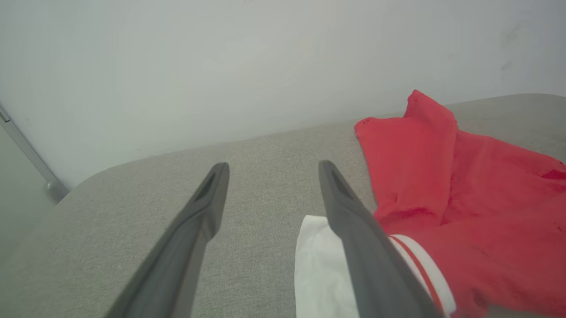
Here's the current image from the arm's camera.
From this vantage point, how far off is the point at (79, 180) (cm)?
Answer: roughly 66.8 cm
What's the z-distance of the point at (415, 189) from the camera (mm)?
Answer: roughly 247 mm
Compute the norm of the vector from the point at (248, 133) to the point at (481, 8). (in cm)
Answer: roughly 71.0 cm
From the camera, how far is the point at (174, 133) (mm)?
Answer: roughly 623 mm
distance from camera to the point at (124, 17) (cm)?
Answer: roughly 46.5 cm
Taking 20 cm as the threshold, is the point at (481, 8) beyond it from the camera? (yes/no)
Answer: yes
